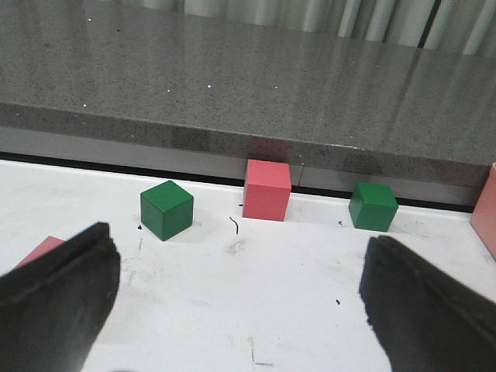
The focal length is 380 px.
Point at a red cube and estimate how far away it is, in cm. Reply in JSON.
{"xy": [267, 190], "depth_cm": 50.5}
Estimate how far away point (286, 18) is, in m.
1.10
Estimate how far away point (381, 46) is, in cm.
104.3
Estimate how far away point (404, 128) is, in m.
0.62
